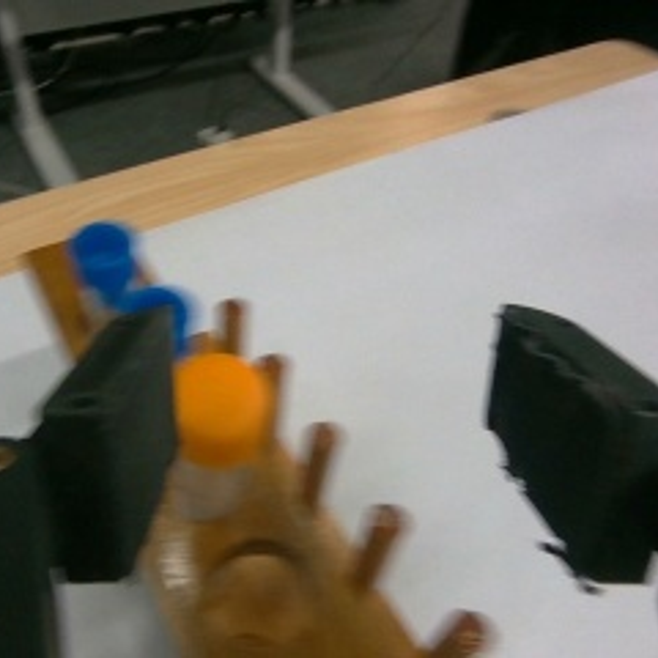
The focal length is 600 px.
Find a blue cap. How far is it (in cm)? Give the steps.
Location: (102, 239)
Edge pixels: (101, 223), (101, 294)
Span in the image = 294 − 223 = 71 px
Actual span ≈ 1.9 cm
Distance from the camera = focal length × actual span ÷ span in the image = 600 × 1.9 ÷ 71 = 16.1 cm
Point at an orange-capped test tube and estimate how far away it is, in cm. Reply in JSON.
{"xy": [220, 387], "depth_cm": 11.5}
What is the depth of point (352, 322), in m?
0.303
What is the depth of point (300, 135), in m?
0.468
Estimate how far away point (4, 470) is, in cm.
6.7
